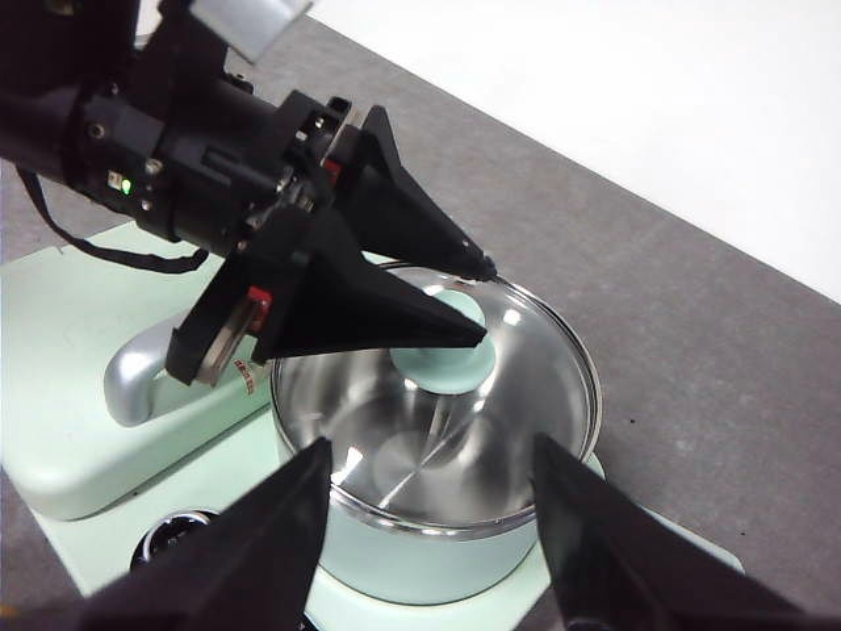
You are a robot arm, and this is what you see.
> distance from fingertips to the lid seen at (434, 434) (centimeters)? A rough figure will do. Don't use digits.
Twenty-three centimetres
